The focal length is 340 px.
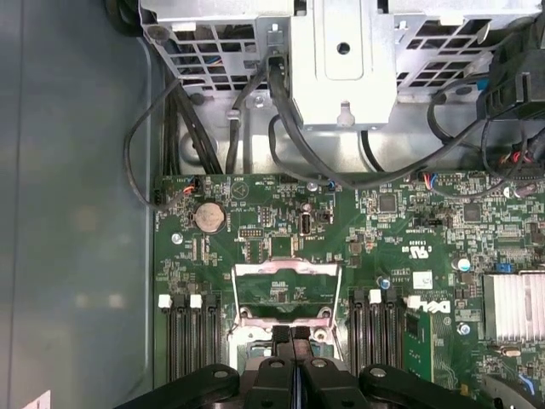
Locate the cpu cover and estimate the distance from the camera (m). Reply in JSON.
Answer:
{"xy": [286, 266], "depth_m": 0.184}

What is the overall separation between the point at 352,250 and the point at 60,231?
0.559 ft

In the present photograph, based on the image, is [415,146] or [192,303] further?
[415,146]

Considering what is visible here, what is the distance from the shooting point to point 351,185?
8.50 inches

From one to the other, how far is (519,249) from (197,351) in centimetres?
23.0

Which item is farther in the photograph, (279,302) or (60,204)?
(279,302)

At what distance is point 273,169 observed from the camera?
0.820 feet

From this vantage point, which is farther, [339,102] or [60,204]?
[339,102]

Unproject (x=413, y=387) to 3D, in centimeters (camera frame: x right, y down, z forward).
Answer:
(4.0, 5.1, 9.5)

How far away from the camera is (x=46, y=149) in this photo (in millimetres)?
125

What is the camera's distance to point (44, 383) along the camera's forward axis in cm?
12.7

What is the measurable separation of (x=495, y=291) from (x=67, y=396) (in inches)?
9.66

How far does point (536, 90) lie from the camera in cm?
16.0

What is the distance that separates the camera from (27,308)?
0.117 metres

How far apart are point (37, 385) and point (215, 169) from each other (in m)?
0.163

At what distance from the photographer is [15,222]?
0.360ft

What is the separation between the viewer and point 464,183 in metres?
0.233

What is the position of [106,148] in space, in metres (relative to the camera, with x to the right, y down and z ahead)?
(-0.086, -0.031, 0.176)
